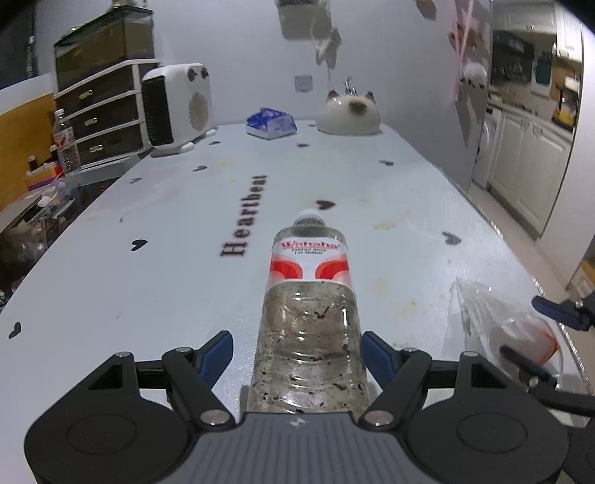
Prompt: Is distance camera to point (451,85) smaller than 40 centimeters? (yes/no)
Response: No

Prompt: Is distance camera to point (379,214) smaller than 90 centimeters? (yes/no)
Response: Yes

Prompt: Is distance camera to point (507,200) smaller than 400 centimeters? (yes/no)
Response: Yes

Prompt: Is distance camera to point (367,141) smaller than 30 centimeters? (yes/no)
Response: No

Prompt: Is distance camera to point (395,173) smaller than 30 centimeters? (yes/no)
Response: No

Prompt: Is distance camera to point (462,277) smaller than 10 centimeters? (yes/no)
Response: No

